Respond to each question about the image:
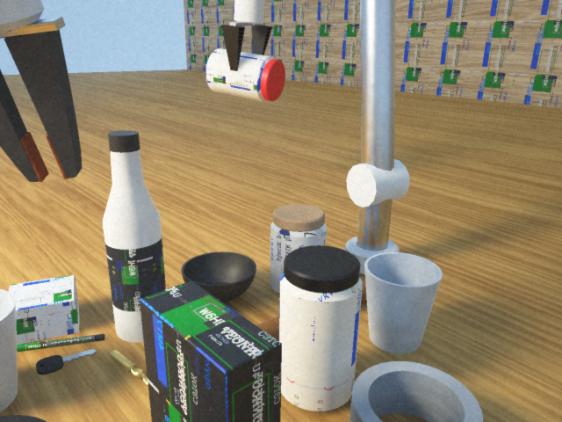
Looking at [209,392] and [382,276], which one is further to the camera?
[382,276]

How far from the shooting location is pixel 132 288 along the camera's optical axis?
0.50 meters

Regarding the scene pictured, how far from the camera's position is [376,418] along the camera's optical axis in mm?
362

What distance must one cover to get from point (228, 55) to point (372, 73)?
0.36m

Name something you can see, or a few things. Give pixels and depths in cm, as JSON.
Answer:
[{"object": "bowl", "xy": [220, 273], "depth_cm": 65.6}, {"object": "jar", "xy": [319, 326], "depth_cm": 39.4}, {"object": "pen", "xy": [60, 342], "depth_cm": 51.4}, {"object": "cup", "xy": [397, 302], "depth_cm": 48.4}]

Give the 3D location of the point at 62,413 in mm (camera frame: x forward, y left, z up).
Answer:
(425, 199, -184)

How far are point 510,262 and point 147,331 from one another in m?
0.63

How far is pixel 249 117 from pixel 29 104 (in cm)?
118.2

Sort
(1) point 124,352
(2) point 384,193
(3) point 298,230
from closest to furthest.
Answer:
(1) point 124,352 < (3) point 298,230 < (2) point 384,193

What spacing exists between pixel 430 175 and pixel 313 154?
36.3 centimetres

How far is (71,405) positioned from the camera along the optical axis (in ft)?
1.42

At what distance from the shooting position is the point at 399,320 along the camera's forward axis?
1.618ft

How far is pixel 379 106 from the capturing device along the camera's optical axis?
0.62m

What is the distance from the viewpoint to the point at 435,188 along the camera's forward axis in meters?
1.10

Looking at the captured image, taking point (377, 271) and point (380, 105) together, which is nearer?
point (377, 271)

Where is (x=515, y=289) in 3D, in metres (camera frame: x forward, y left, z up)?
(0.653, -0.329, -0.110)

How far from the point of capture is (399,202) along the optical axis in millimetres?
1001

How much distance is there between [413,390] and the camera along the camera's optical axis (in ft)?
1.38
